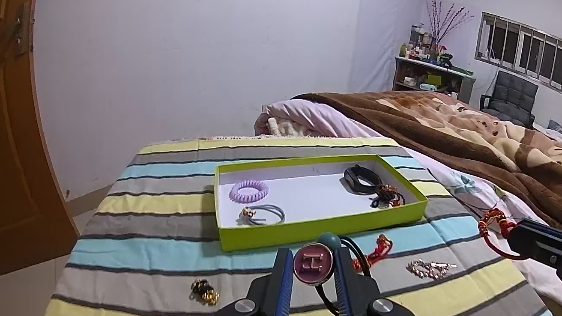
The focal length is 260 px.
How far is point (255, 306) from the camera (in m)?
0.078
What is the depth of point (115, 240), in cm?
25.5
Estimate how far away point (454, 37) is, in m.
2.146
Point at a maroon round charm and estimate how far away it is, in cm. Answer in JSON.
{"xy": [312, 259], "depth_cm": 11.8}
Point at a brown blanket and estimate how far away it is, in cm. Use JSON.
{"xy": [500, 159], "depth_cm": 70.2}
